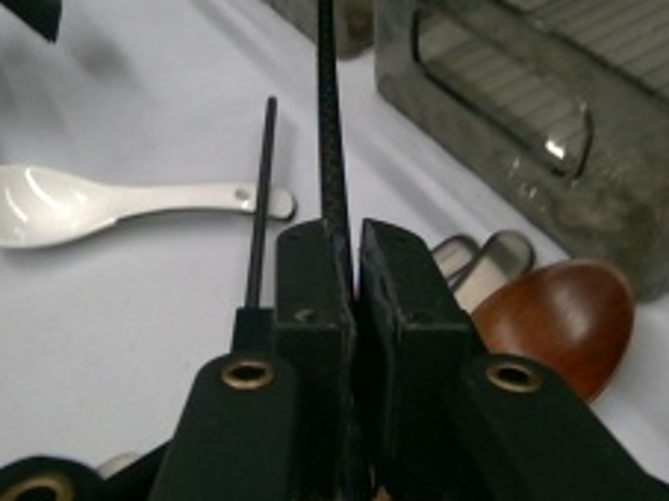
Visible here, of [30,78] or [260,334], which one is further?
[30,78]

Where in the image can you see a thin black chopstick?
(325, 92)

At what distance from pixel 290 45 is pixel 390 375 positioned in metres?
0.281

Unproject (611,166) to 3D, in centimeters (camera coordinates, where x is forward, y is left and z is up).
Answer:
(19.1, -7.9, 2.4)

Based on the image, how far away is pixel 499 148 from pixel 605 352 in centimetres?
8.0

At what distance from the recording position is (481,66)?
21.9 cm

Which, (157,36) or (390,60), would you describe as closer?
(390,60)

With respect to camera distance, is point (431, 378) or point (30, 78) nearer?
point (431, 378)

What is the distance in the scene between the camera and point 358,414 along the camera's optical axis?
0.084m

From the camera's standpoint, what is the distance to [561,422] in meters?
0.063

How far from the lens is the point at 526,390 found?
0.224 ft

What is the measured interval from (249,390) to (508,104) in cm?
17.8

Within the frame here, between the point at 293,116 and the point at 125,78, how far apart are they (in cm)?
10.1

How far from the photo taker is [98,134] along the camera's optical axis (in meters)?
0.297

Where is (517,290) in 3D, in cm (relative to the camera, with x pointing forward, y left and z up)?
(20.5, -5.6, -1.2)

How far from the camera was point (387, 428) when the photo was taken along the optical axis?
0.249 feet

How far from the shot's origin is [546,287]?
0.663 feet

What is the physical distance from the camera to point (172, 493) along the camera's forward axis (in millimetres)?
51
